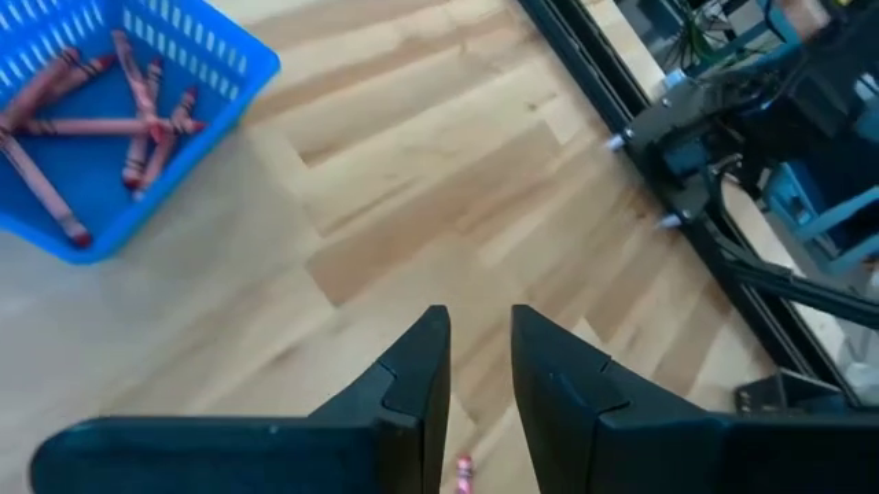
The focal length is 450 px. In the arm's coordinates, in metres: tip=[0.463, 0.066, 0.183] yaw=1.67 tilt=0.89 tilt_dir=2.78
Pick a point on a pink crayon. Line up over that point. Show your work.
Pink crayon: at (135, 158)
Where the gripper would land: (305, 397)
Error right in the image ≈ -0.114 m
Error up in the image ≈ 0.123 m
Image right, in the arm's axes = (cos(yaw), sin(yaw)) = (cos(1.67), sin(1.67)) = (-0.099, 0.995)
Image up, in the arm's axes = (-sin(yaw), cos(yaw)) = (-0.995, -0.099)
Move = error right × image right + error up × image up = -0.114 × (-0.099, 0.995) + 0.123 × (-0.995, -0.099) = (-0.111, -0.126) m
Target = tip + move = (0.463, 0.066) + (-0.111, -0.126) = (0.352, -0.060) m
Length of the move = √((-0.111)² + (-0.126)²) = 0.168 m
Lined up before moving (within 0.02 m)? 0.168 ≥ 0.02, so no
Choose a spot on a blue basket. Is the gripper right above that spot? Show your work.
Blue basket: at (217, 59)
Where the gripper would land: (305, 397)
Error right in the image ≈ -0.086 m
Error up in the image ≈ 0.189 m
Image right, in the arm's axes = (cos(yaw), sin(yaw)) = (cos(1.67), sin(1.67)) = (-0.099, 0.995)
Image up, in the arm's axes = (-sin(yaw), cos(yaw)) = (-0.995, -0.099)
Move = error right × image right + error up × image up = -0.086 × (-0.099, 0.995) + 0.189 × (-0.995, -0.099) = (-0.180, -0.104) m
Target = tip + move = (0.463, 0.066) + (-0.180, -0.104) = (0.283, -0.038) m
Length of the move = √((-0.180)² + (-0.104)²) = 0.208 m
Lined up (within 0.02 m)? 0.208 ≥ 0.02, so no
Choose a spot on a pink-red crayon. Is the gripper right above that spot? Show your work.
Pink-red crayon: at (35, 179)
Where the gripper would land: (305, 397)
Error right in the image ≈ -0.150 m
Error up in the image ≈ 0.094 m
Image right, in the arm's axes = (cos(yaw), sin(yaw)) = (cos(1.67), sin(1.67)) = (-0.099, 0.995)
Image up, in the arm's axes = (-sin(yaw), cos(yaw)) = (-0.995, -0.099)
Move = error right × image right + error up × image up = -0.150 × (-0.099, 0.995) + 0.094 × (-0.995, -0.099) = (-0.079, -0.159) m
Target = tip + move = (0.463, 0.066) + (-0.079, -0.159) = (0.384, -0.093) m
Length of the move = √((-0.079)² + (-0.159)²) = 0.178 m
Lined up (within 0.02 m)? 0.178 ≥ 0.02, so no
